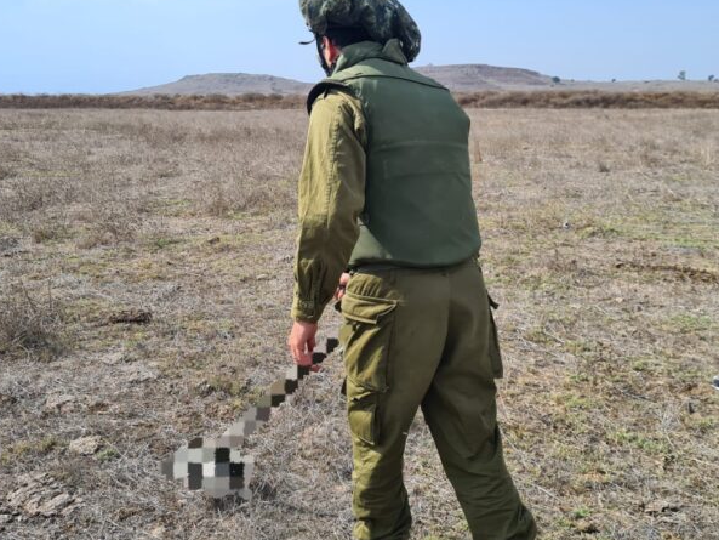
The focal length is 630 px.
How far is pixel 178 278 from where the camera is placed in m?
5.72

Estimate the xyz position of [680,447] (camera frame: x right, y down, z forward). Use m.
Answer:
(1.58, 0.87, 3.09)

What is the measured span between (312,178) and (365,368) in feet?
1.79

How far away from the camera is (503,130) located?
59.4ft

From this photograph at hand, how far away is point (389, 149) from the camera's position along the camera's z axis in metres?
1.76

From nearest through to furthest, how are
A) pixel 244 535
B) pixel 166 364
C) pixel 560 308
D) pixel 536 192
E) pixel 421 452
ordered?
pixel 244 535
pixel 421 452
pixel 166 364
pixel 560 308
pixel 536 192

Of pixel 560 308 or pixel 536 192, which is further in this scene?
pixel 536 192

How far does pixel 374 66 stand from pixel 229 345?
9.46 ft

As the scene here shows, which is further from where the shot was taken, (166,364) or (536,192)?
(536,192)

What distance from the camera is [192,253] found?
6535 millimetres

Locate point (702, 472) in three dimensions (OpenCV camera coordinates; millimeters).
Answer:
(1575, 929, 2878)

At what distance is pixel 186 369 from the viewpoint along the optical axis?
156 inches

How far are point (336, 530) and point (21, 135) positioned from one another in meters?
17.7

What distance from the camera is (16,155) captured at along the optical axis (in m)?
12.6

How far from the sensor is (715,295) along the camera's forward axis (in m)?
5.14

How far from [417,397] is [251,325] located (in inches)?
119

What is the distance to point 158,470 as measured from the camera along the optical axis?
9.63ft

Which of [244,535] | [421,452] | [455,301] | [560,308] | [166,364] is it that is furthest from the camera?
[560,308]

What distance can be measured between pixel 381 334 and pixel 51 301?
3.92 m

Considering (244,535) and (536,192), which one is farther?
(536,192)

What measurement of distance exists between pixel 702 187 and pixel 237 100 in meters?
37.5

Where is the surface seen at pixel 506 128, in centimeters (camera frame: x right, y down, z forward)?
(441, -426, 1901)

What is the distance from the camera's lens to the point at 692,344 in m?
4.26
